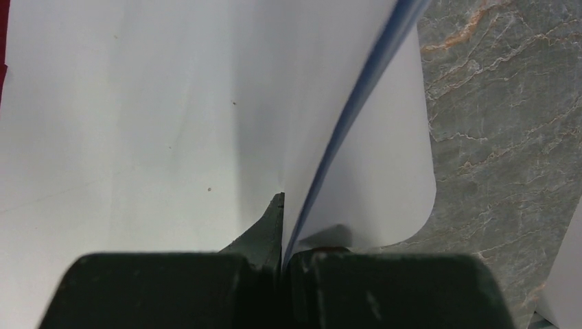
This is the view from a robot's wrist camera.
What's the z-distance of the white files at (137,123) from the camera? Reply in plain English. The estimated depth of the white files at (137,123) from the camera is 14 centimeters.
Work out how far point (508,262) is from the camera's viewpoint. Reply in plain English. Point (508,262) is at a depth of 27 centimeters.
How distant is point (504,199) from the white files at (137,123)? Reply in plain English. The distance from the white files at (137,123) to point (504,199) is 27 centimeters.
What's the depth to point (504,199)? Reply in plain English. The camera's distance to point (504,199) comes out to 24 centimeters.
